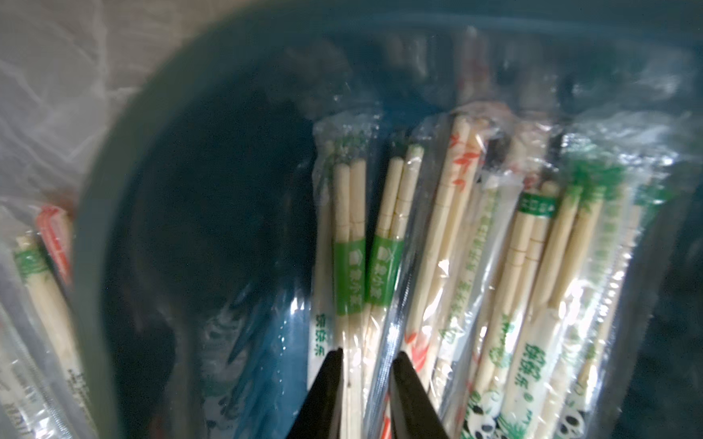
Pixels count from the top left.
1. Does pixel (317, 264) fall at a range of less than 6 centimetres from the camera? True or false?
False.
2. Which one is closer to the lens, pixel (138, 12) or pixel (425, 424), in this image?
Pixel (425, 424).
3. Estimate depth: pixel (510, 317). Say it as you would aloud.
Nine centimetres.
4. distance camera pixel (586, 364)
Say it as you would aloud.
Nine centimetres.
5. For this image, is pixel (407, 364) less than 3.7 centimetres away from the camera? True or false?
False.
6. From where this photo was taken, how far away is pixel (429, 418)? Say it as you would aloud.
Six centimetres.
